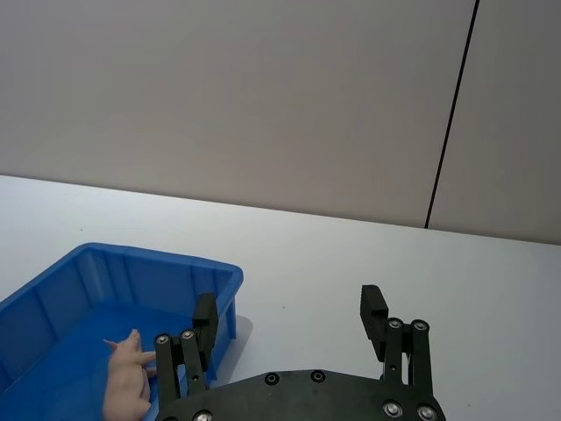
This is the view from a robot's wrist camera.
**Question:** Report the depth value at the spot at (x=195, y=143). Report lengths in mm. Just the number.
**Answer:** 558

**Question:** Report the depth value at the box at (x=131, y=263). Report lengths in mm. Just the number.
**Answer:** 342

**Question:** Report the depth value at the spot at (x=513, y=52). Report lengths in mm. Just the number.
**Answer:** 401

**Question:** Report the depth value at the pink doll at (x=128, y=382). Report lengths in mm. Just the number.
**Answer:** 263

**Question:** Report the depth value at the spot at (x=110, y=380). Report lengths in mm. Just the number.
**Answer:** 267

